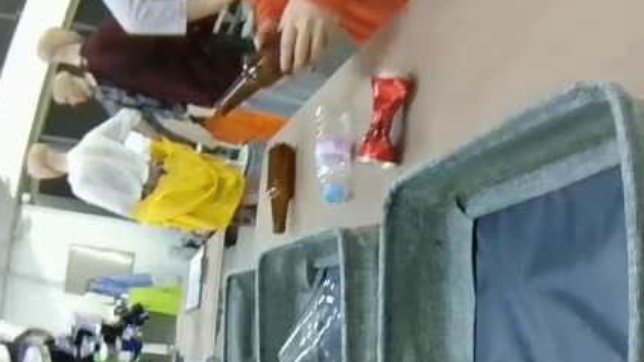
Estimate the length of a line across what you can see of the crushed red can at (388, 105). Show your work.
True size: about 11.8 cm
Opposite edges: (377, 163), (395, 74)
Size in the image = sqrt((395 - 377)^2 + (163 - 74)^2) = 91 px
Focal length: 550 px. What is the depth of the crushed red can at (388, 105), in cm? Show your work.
Distance from the camera = focal length * true size / size in the image = 550 * 11.8 / 91 = 71.3 cm
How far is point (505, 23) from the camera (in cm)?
52.6
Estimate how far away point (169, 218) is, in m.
2.683
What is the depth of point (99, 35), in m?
1.936
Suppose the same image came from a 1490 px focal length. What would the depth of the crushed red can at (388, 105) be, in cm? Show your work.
Distance from the camera = focal length * true size / size in the image = 1490 * 11.8 / 91 = 193.2 cm
